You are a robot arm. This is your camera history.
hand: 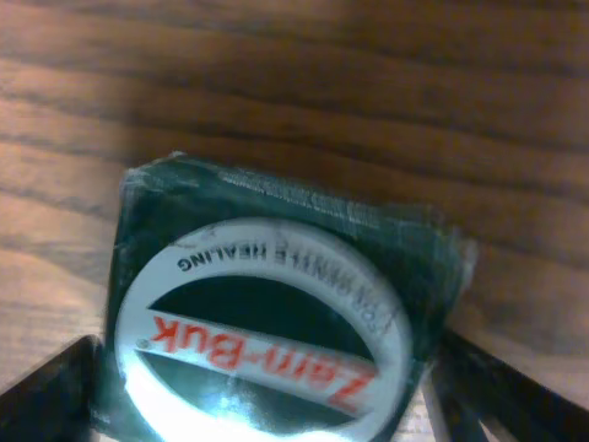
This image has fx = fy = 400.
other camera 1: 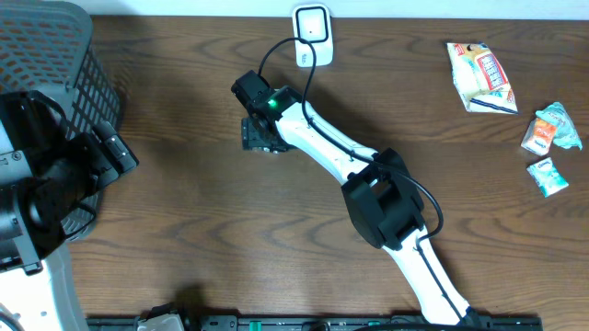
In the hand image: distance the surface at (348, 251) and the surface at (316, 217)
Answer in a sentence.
The surface at (316, 217) lies at a distance from the surface at (348, 251) of about 0.8 cm.
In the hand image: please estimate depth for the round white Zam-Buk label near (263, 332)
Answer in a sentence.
The range from the camera to the round white Zam-Buk label near (263, 332) is 7.4 cm.
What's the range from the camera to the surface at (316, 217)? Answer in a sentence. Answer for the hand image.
The distance between the lens and the surface at (316, 217) is 7.4 cm.
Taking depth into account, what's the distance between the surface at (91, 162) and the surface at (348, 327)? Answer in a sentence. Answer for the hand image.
The surface at (91, 162) and the surface at (348, 327) are 7.1 cm apart.
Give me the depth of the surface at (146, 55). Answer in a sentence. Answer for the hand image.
The distance from the camera to the surface at (146, 55) comes out to 8.7 cm.
